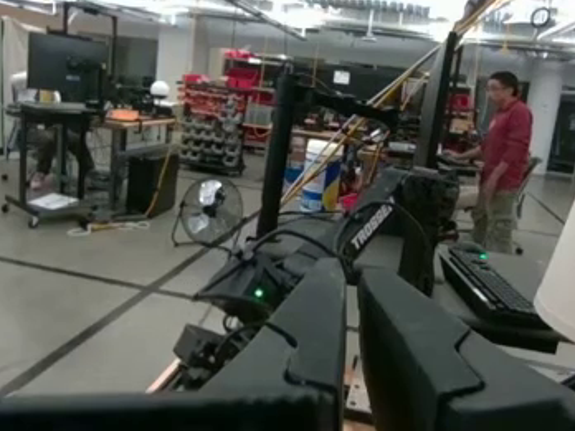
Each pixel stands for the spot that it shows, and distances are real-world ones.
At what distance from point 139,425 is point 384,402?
5.5 cm

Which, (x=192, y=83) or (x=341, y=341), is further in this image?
(x=192, y=83)

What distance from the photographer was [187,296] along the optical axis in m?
2.884

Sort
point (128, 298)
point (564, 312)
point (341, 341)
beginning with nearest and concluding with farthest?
point (341, 341) → point (564, 312) → point (128, 298)

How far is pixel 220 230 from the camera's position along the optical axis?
3.595 metres

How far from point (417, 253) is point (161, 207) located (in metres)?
3.741

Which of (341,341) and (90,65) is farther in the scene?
(90,65)

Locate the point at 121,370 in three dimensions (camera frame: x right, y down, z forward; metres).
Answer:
(-0.664, 0.622, 2.199)

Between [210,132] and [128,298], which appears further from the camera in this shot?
[210,132]

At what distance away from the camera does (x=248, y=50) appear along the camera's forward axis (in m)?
4.878

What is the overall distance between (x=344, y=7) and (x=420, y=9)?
0.648m

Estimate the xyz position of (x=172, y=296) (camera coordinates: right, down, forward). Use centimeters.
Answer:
(-60.0, 42.3, 286.1)

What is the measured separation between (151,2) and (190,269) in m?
2.886

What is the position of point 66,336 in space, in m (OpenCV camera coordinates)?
(-0.960, 0.524, 2.389)

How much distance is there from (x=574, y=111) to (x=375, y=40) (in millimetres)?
1814

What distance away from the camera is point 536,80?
4488mm

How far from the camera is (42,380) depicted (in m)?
2.097

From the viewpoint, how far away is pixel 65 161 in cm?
377.4

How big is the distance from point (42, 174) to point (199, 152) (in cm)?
152.5

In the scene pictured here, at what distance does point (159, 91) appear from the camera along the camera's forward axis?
4.814 meters

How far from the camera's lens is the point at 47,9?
497.0 cm

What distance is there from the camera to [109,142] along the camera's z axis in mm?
3918

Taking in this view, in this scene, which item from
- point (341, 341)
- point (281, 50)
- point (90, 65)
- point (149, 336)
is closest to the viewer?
point (341, 341)
